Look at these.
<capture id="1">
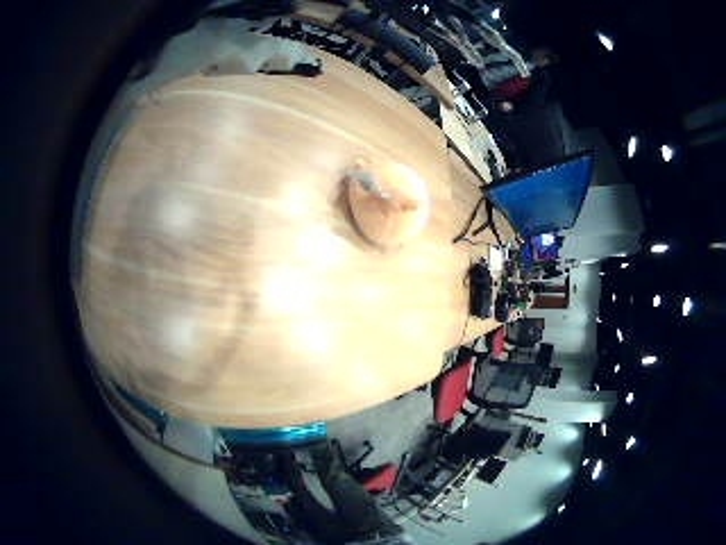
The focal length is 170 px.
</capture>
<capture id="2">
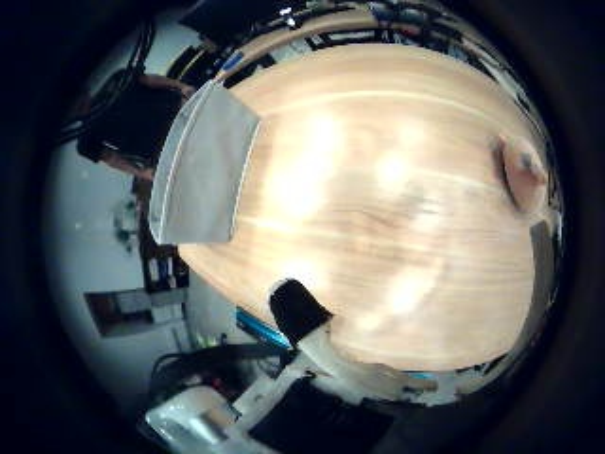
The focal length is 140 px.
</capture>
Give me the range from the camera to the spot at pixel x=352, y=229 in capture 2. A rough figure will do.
20 centimeters
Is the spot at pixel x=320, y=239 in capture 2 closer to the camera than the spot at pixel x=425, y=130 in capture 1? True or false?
true
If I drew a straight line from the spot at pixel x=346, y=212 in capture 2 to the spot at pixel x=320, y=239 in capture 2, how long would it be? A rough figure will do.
6 centimeters
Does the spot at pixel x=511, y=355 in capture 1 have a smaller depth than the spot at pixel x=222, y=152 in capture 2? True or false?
false
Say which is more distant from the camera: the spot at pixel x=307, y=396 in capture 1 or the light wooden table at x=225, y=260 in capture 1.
the spot at pixel x=307, y=396 in capture 1
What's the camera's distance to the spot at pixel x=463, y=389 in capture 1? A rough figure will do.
100 centimeters
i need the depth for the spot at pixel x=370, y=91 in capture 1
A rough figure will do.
31 centimeters
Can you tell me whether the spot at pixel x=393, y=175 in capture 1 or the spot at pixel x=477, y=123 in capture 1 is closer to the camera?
the spot at pixel x=393, y=175 in capture 1
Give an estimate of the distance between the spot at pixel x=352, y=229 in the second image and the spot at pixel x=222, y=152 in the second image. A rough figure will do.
28 centimeters
